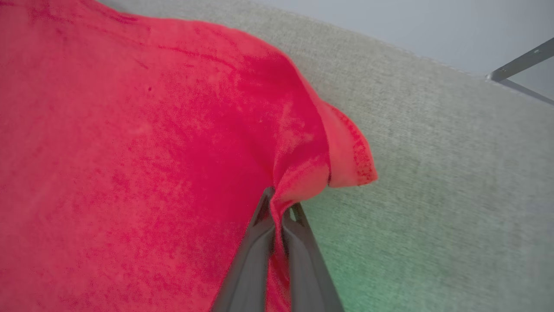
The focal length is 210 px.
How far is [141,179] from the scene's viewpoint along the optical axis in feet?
0.402

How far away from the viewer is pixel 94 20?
148mm

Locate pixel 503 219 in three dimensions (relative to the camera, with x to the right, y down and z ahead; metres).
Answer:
(0.110, 0.023, 0.097)

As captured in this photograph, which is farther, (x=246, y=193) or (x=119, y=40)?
(x=119, y=40)

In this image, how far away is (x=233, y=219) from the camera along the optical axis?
0.359 ft

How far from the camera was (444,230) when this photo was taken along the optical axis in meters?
0.098

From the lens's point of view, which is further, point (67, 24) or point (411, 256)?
point (67, 24)

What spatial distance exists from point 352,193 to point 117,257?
0.416 feet

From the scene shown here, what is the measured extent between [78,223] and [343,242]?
0.143 metres

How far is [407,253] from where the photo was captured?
0.320 ft

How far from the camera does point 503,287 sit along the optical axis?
0.305ft

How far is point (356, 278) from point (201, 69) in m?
0.146

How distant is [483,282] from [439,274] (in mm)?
22

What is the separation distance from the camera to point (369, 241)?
9.9cm

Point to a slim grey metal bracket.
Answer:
(519,65)

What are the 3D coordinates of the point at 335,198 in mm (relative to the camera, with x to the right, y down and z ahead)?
(29, 13, 103)

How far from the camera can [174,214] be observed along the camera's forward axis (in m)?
0.116

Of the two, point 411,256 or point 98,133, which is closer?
point 411,256
